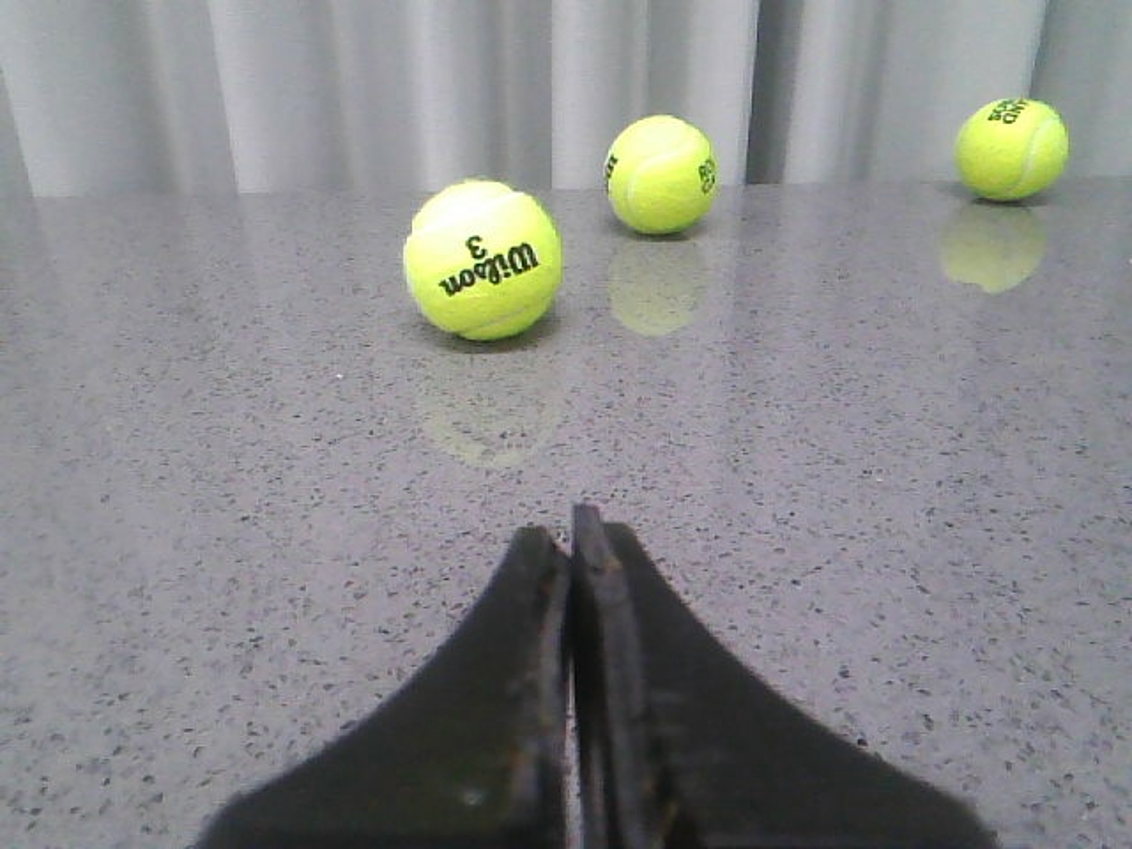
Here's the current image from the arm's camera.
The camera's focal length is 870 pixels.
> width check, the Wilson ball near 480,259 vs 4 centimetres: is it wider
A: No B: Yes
B
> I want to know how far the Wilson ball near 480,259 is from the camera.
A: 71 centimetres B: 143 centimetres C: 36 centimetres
C
